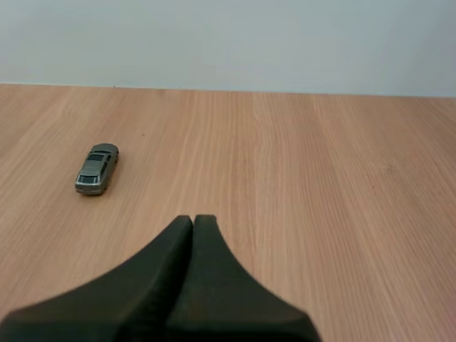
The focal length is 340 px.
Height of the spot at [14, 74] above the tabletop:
16mm.
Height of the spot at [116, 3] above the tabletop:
119mm.
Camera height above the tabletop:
223mm.
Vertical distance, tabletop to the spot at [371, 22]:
103mm.
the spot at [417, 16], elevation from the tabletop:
113mm.
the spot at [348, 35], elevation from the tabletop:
85mm.
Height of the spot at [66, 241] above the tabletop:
0mm.
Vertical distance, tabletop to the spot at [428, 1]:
132mm.
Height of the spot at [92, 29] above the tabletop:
85mm.
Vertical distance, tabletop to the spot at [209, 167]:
0mm.
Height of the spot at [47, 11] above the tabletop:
107mm.
